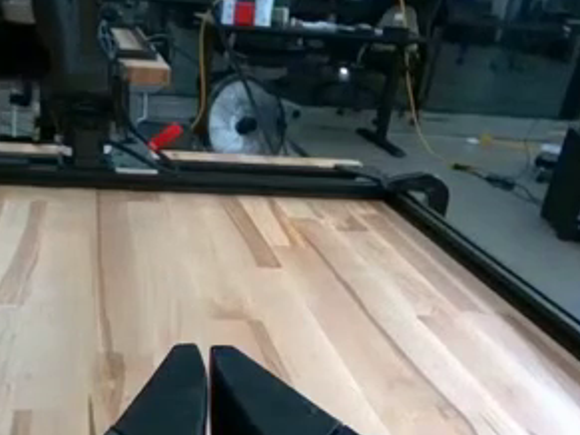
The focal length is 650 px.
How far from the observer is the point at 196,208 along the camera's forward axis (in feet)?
2.362

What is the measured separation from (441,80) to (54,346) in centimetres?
498.3

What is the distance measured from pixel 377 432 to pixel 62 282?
268 millimetres

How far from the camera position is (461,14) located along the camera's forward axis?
5.001 m

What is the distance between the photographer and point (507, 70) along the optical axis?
16.700 ft

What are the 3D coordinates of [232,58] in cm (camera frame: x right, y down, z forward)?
(-37.6, -99.5, 419.7)

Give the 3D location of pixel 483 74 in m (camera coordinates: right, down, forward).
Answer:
(1.341, -1.005, 5.106)

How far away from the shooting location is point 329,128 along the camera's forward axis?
198.11 inches

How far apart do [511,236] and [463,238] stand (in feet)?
9.385

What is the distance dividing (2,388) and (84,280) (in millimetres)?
160

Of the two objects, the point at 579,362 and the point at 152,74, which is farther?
the point at 152,74

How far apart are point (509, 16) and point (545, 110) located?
710 millimetres

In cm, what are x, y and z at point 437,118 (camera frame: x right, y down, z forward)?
(105.7, -71.9, 521.1)

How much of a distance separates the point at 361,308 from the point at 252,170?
0.331m

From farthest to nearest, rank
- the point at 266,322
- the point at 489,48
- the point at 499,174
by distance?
the point at 489,48
the point at 499,174
the point at 266,322

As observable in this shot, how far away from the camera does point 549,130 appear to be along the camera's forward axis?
5167 millimetres

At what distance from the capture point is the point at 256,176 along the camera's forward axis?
80.7 centimetres

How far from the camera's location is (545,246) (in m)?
3.340

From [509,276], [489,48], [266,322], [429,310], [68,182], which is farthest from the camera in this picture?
[489,48]

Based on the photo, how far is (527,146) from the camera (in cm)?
517.4

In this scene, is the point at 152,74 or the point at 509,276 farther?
the point at 152,74

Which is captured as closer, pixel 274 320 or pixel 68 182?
pixel 274 320

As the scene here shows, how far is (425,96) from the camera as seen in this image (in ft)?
16.937
